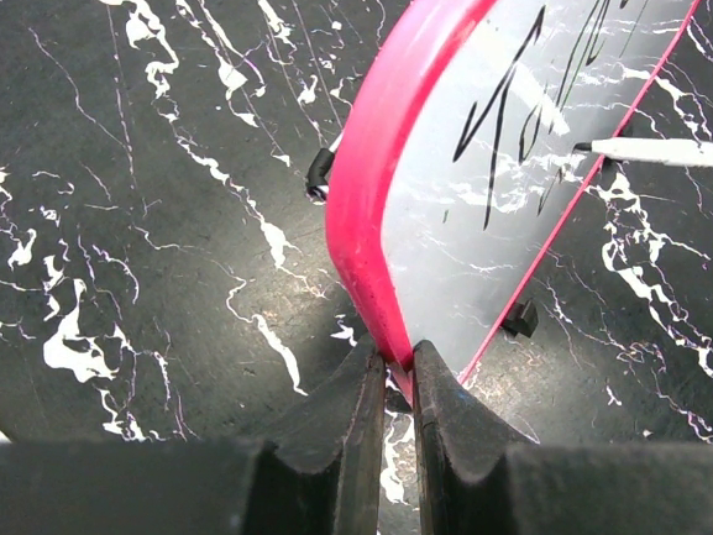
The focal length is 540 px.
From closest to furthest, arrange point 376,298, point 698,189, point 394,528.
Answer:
point 376,298
point 394,528
point 698,189

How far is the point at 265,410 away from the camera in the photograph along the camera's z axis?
0.311m

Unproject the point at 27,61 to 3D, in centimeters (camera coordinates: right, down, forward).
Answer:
(-19.0, -12.0, 32.9)

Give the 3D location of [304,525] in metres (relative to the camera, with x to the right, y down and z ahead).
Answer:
(-0.005, 0.024, 0.049)

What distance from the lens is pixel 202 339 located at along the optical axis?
12.33 inches

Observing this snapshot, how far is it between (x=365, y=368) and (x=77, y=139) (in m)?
0.281

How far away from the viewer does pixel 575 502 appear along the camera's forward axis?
29mm

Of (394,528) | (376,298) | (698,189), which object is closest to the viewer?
(376,298)

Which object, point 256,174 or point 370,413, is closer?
point 370,413

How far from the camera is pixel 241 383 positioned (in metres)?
0.311

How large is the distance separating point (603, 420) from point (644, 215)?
0.495ft

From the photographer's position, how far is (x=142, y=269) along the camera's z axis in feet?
1.037

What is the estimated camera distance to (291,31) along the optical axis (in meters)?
0.358

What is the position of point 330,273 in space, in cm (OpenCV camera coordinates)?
(-1.5, 0.4, 33.1)

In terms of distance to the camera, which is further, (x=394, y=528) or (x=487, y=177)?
(x=394, y=528)

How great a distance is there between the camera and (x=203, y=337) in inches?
12.33

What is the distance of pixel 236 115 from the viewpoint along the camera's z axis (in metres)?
0.342

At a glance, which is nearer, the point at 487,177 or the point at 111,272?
the point at 487,177

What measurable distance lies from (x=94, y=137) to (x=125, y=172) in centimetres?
2.7

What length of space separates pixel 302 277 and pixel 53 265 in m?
0.136

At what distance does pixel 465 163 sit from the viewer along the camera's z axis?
9.2cm

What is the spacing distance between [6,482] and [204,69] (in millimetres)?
347

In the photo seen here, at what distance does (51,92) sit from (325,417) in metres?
0.320
